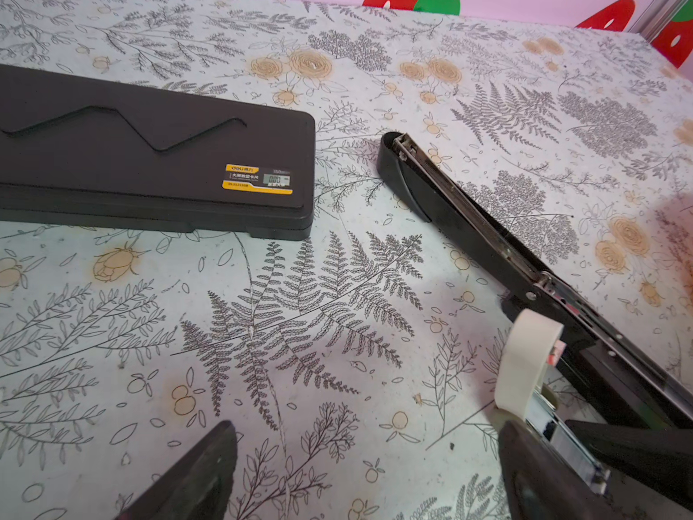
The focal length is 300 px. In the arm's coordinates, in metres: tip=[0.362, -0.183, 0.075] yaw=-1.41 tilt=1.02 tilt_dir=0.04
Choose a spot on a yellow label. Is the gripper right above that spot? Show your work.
Yellow label: at (235, 186)
Where the gripper would land: (341, 446)
Error right in the image ≈ -0.071 m
Error up in the image ≈ 0.121 m
Image right, in the arm's axes = (cos(yaw), sin(yaw)) = (cos(-1.41), sin(-1.41)) = (0.160, -0.987)
Image up, in the arm's axes = (-sin(yaw), cos(yaw)) = (0.987, 0.160)
Move = error right · image right + error up · image up = -0.071 · (0.160, -0.987) + 0.121 · (0.987, 0.160) = (0.108, 0.089) m
Target = tip + move = (0.362, -0.183) + (0.108, 0.089) = (0.470, -0.094) m
Length of the move = √(0.108² + 0.089²) = 0.140 m
Lined up (within 0.02 m)? 0.140 ≥ 0.02, so no
